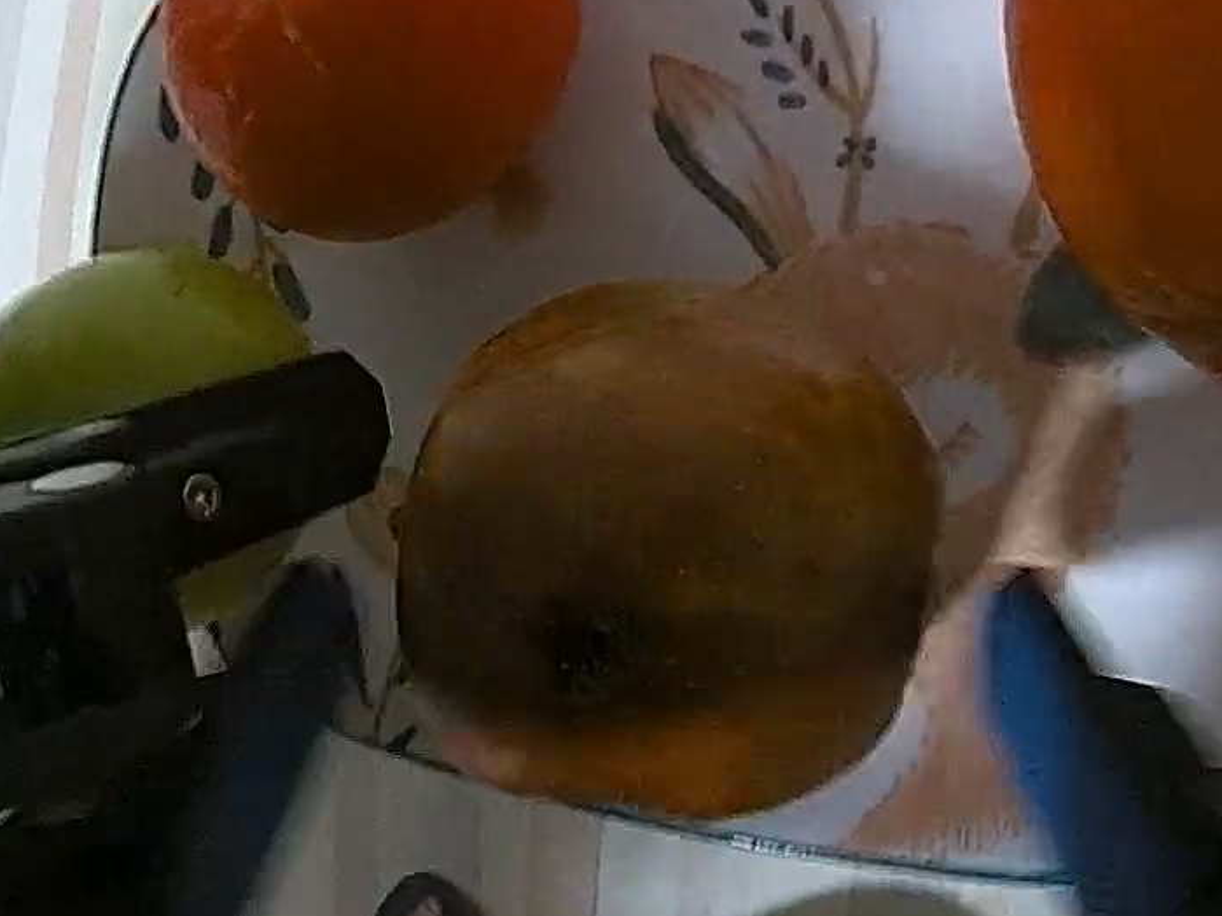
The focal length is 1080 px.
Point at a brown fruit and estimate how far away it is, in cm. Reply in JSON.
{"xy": [668, 555], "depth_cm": 9.9}
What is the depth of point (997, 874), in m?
0.119
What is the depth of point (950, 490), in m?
0.145
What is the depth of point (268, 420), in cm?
10.9
